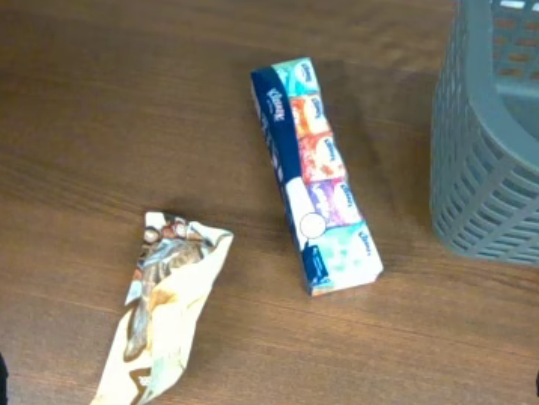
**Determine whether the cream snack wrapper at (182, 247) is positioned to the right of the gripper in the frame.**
no

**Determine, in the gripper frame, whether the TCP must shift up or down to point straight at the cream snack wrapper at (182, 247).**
down

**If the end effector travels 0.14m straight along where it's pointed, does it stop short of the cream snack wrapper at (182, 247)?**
yes

